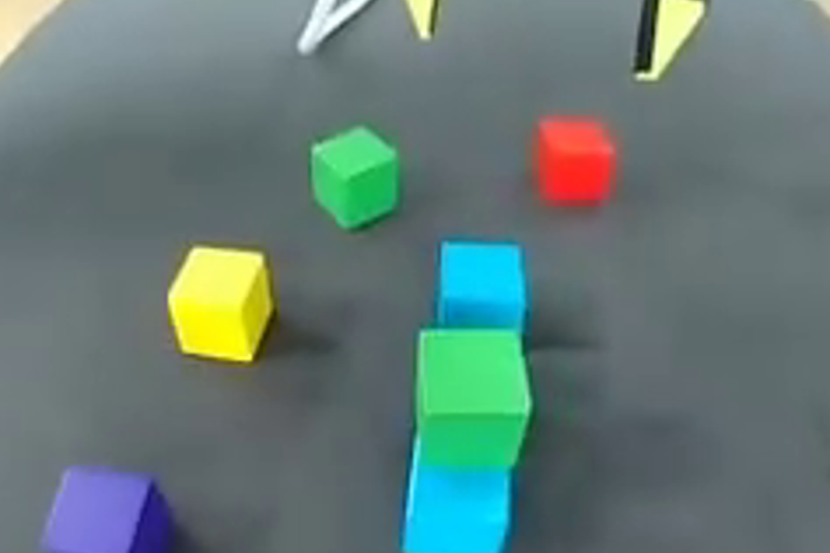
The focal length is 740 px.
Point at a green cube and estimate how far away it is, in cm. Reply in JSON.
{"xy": [474, 400], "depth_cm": 20.1}
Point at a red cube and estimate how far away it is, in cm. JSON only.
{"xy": [576, 155], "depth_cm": 33.1}
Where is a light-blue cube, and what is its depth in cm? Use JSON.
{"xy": [460, 505], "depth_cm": 21.3}
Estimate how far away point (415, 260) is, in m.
0.324
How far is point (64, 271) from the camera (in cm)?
31.9
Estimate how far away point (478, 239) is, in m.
0.332
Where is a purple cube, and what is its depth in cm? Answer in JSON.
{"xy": [110, 537], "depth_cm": 20.3}
